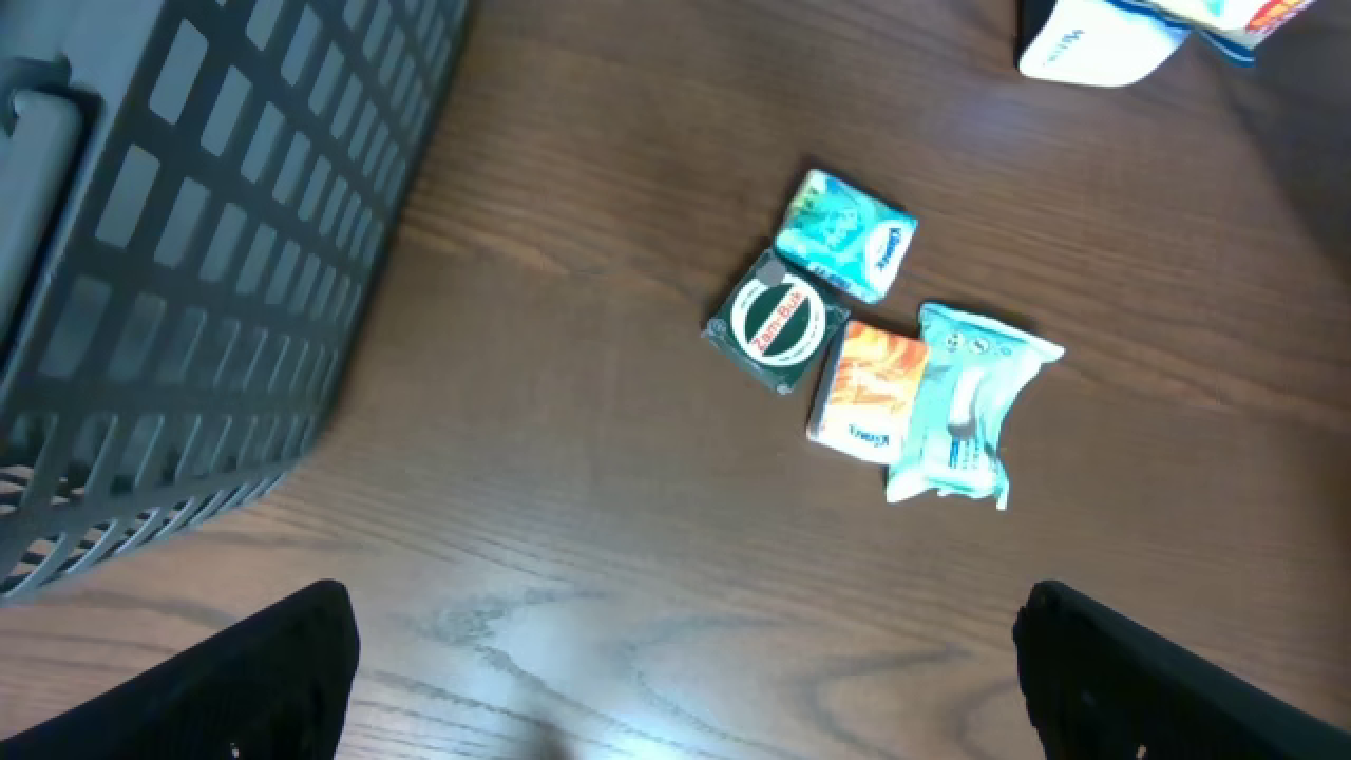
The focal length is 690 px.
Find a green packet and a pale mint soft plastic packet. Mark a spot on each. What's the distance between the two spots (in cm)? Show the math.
Green packet: at (775, 324), depth ~ 40.2 cm
Pale mint soft plastic packet: at (986, 357), depth ~ 39.9 cm
Offset across the image ~ 12.5 cm
Depth offset = 40.2 - 39.9 = 0.3 cm
Straight-line distance = sqrt(offset across the image**2 + depth offset**2) = sqrt(12.5**2 + 0.3**2) = 12.5 cm
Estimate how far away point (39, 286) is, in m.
0.15
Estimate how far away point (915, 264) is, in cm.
43.9
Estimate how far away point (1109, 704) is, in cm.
7.6
